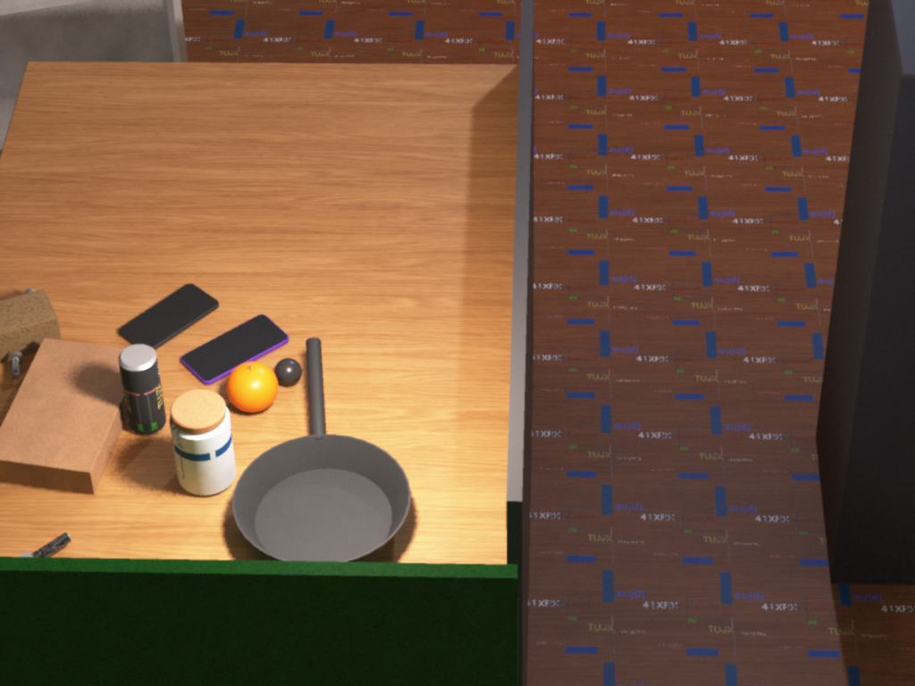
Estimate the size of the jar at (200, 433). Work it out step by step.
Real span ≈ 14.8 cm
Endpoints: (195, 389), (208, 494)
Apparent span = √((208 − 195)² + (494 − 389)²) = 106 px
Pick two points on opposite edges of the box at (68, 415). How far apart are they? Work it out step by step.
Real span ≈ 16.0 cm
Endpoints: (10, 407), (124, 423)
Apparent span = √((124 − 10)² + (423 − 407)²) = 115 px
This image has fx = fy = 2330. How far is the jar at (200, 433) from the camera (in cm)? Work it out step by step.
Distance = focal length × real span / apparent span = 2330 × 14.8 / 106 = 325.3 cm
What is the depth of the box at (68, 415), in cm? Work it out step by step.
Distance = focal length × real span / apparent span = 2330 × 16.0 / 115 = 324.2 cm
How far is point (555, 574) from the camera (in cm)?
397.8
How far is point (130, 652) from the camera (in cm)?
265.6
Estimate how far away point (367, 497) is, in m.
3.175
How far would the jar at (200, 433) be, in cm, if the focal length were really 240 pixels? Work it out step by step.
Distance = focal length × real span / apparent span = 240 × 14.8 / 106 = 33.5 cm
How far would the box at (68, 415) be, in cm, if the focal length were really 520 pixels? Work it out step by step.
Distance = focal length × real span / apparent span = 520 × 16.0 / 115 = 72.3 cm
